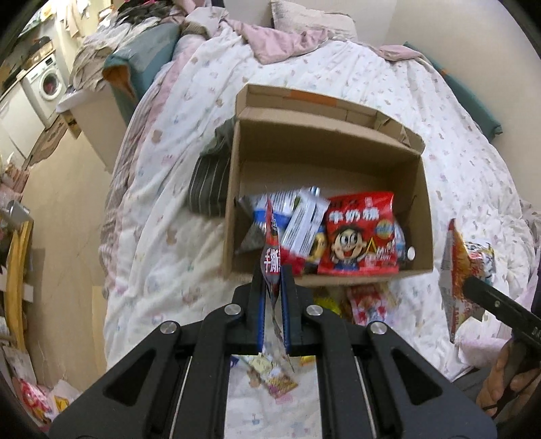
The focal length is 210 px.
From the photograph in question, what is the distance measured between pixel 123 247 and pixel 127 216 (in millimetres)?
52

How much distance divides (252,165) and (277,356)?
0.936ft

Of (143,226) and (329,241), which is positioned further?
(143,226)

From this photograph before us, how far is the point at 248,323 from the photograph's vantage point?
0.073 metres

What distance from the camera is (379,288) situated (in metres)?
0.277

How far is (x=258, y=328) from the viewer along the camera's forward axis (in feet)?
0.237

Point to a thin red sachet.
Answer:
(272, 250)

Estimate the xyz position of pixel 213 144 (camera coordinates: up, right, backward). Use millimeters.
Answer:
(139, -111, -370)

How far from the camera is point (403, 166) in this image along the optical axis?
297 millimetres

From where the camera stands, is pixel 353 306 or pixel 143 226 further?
pixel 143 226

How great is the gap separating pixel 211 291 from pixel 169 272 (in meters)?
0.073

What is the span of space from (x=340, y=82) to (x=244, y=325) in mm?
701

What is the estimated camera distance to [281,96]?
1.195 feet

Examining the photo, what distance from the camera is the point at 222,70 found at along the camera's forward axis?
448mm

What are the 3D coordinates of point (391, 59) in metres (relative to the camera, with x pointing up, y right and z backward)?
(0.886, 0.668, -0.771)

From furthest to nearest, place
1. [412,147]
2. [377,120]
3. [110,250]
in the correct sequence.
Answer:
1. [377,120]
2. [110,250]
3. [412,147]

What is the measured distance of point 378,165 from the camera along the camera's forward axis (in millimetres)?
312

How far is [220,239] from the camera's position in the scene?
0.301 meters
